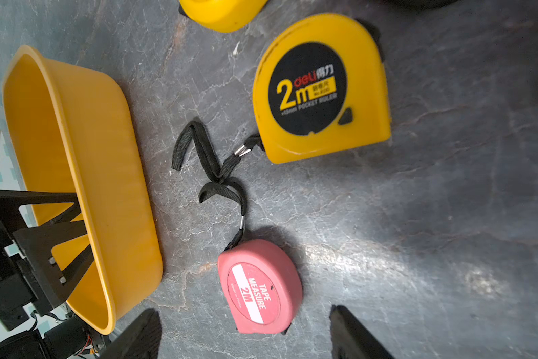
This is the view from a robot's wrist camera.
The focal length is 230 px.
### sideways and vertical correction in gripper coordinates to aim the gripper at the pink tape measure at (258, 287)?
Right 0.9 cm, then down 3.1 cm

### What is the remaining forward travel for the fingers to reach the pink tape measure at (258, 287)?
4.9 cm

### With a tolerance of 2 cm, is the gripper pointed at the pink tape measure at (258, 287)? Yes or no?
No

